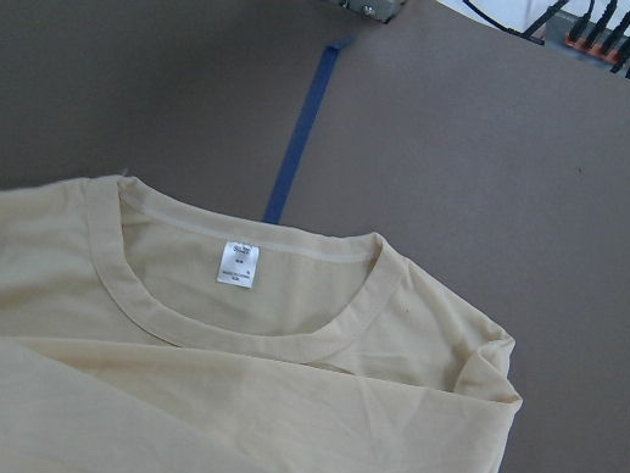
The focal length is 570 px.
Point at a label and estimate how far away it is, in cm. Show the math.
Position in the image: (240, 256)
Edge pixels: (234, 284), (242, 244)
Size in the image = √((242 - 234)² + (284 - 244)²) = 41 px
Real size ≈ 2.4 cm
Depth = focal length · real size / size in the image = 570 · 2.4 / 41 = 33.4 cm
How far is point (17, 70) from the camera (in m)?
0.341
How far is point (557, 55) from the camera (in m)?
0.394
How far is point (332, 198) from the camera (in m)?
0.356
